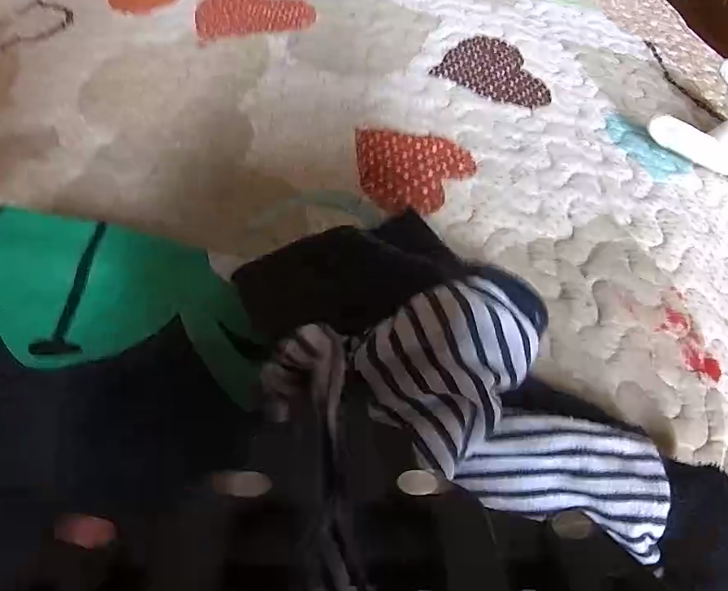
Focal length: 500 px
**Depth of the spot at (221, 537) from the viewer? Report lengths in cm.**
About 6 centimetres.

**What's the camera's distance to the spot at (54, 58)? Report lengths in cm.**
About 26 centimetres.

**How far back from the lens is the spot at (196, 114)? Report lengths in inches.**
About 9 inches.

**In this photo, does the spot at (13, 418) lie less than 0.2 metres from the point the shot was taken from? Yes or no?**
Yes.

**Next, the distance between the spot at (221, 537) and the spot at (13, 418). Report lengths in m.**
About 0.10 metres.

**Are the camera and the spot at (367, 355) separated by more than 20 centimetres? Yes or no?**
No.

